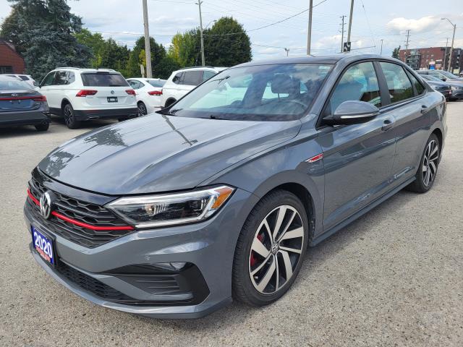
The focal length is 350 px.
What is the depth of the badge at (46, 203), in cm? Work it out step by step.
Edges: (45, 191), (45, 219)
True size: about 14.5 cm
Apparent size = 219 - 191 = 28 px
Depth = focal length * true size / apparent size = 350 * 14.5 / 28 = 181.2 cm
